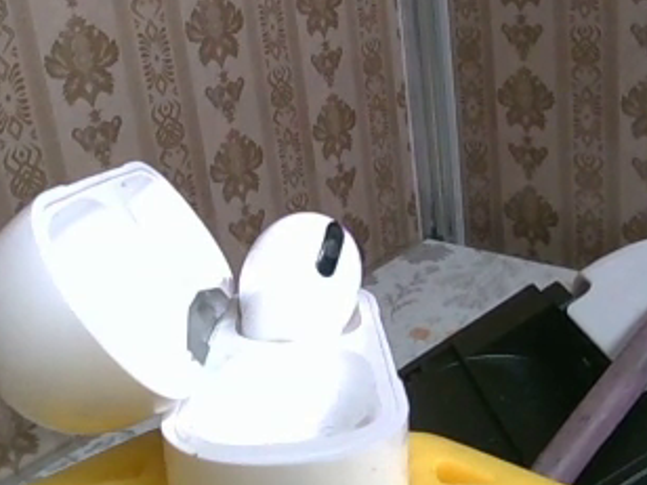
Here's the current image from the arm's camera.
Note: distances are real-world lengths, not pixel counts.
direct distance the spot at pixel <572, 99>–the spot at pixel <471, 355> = 72.4 cm.
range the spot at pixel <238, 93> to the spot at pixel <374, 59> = 20.5 cm.
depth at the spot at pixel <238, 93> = 77.3 cm.
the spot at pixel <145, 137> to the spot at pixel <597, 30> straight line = 45.6 cm.
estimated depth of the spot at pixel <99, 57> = 65.9 cm.
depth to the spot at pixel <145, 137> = 70.7 cm.
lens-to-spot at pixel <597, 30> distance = 81.2 cm.
